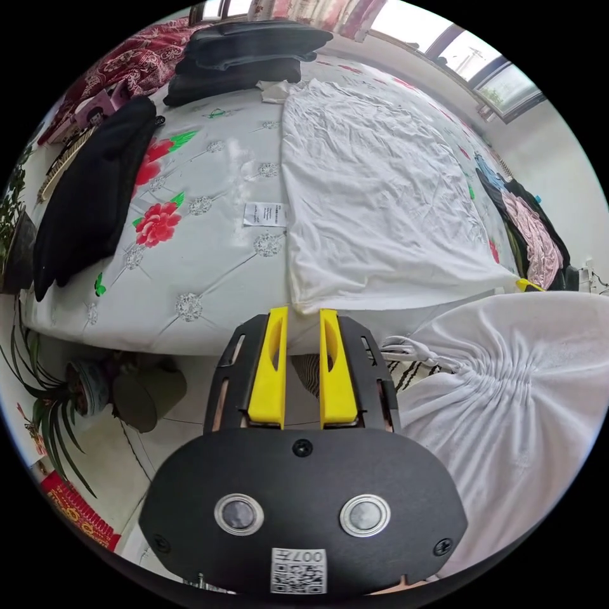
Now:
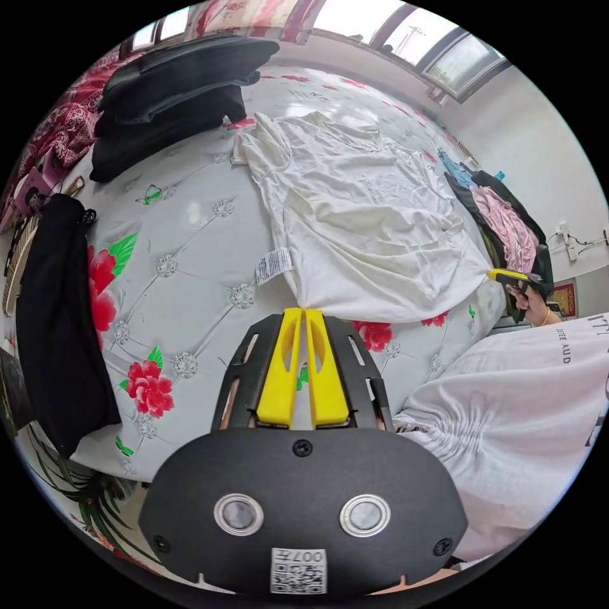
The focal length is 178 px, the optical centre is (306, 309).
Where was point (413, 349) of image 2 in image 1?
[424, 267]
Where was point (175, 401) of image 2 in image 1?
[175, 233]
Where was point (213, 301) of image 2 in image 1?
[245, 168]
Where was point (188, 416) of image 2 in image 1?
[179, 247]
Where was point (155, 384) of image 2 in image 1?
[165, 219]
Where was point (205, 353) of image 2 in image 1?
[223, 198]
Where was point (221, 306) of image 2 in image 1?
[250, 172]
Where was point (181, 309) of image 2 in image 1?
[216, 169]
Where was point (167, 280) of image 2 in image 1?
[213, 153]
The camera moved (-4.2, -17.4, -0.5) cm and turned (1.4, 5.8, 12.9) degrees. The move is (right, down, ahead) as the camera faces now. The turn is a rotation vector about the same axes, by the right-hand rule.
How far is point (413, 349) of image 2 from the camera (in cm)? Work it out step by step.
Same point in image 1: (424, 267)
Lens distortion: too large to triangulate
Depth ≈ 28.0 cm
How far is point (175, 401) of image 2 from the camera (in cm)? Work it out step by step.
Same point in image 1: (175, 233)
Lens distortion: too large to triangulate
Depth ≈ 17.6 cm
